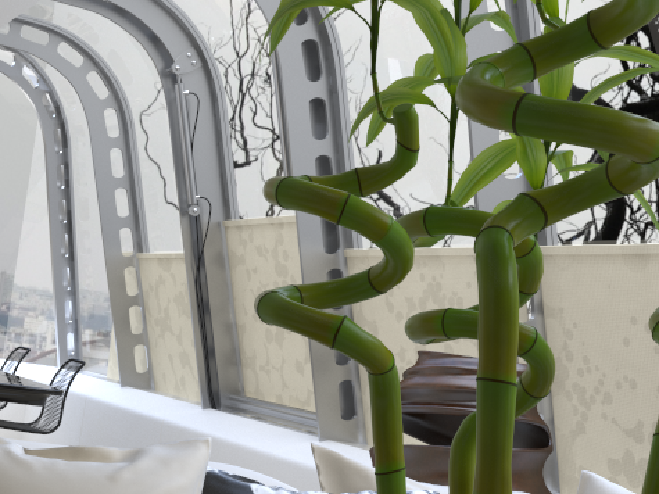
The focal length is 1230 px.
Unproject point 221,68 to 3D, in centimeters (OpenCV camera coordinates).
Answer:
(-67, -109, 762)

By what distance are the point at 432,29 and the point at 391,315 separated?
17.4 feet

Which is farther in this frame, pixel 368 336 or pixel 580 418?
pixel 580 418

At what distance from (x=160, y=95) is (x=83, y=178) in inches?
77.8

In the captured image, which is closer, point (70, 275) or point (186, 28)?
point (186, 28)

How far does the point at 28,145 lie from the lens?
10.5m

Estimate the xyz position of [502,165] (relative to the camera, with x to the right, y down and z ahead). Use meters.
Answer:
(0.13, -0.06, 0.97)

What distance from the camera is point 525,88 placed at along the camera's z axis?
516 centimetres

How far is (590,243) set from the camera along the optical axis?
496cm

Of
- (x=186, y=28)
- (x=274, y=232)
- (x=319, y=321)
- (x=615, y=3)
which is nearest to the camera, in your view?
(x=615, y=3)

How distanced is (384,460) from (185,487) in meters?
1.46

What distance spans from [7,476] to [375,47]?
1.44 meters

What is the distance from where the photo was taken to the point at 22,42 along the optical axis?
8790 mm

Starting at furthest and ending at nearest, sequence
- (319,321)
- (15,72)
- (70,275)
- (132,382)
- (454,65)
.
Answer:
1. (70,275)
2. (15,72)
3. (132,382)
4. (454,65)
5. (319,321)

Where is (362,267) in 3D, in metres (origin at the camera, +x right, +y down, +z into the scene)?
(0.17, 0.11, 6.34)

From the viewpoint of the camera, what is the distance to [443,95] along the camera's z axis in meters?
5.70

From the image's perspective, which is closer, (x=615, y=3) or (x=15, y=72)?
(x=615, y=3)

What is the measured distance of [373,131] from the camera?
0.99 m

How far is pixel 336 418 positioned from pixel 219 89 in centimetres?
236

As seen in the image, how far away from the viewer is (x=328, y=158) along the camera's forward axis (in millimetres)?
6570

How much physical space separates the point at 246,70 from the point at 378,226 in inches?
263

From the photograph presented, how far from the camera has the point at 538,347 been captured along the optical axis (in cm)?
82

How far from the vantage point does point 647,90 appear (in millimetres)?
4624
